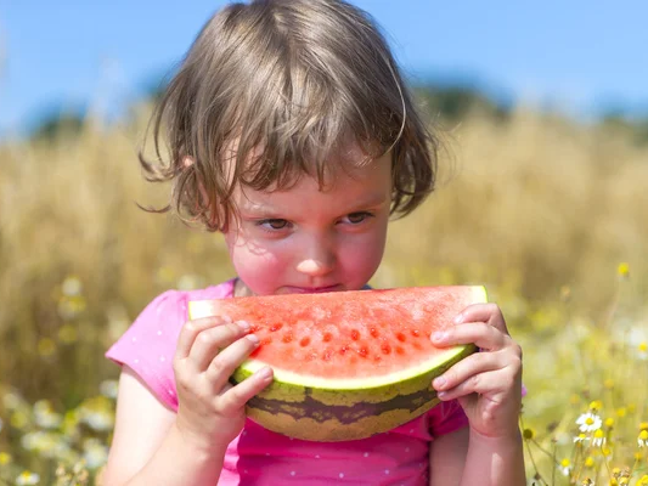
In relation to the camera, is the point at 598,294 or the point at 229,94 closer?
the point at 229,94

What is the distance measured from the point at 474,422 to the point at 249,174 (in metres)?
0.80

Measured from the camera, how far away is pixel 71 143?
5.98 metres

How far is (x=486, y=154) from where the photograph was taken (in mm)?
8134

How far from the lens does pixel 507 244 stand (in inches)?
276

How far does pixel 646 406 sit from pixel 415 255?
3583 millimetres

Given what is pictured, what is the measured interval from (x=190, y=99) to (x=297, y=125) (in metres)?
0.53

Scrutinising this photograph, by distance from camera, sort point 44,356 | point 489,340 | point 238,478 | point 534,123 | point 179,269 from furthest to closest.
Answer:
point 534,123
point 179,269
point 44,356
point 238,478
point 489,340

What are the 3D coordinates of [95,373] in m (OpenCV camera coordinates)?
(-1.30, 0.74, 4.36)

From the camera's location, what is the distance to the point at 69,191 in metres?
4.73

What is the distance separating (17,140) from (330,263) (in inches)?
153

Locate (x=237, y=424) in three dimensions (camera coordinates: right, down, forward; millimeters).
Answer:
(-191, 402, 1694)

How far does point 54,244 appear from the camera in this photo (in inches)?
170

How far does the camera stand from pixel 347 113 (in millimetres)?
1908

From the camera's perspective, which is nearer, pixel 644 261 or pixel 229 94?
pixel 229 94

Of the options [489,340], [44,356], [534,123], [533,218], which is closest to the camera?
[489,340]

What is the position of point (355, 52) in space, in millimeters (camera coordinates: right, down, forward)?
(85, -514, 2066)

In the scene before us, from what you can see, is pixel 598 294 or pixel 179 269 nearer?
pixel 179 269

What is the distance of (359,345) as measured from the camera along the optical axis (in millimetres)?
1747

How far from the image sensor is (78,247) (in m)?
4.39

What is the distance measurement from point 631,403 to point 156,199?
335 centimetres

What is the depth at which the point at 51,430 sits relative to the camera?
155 inches

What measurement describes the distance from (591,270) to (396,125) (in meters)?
5.95
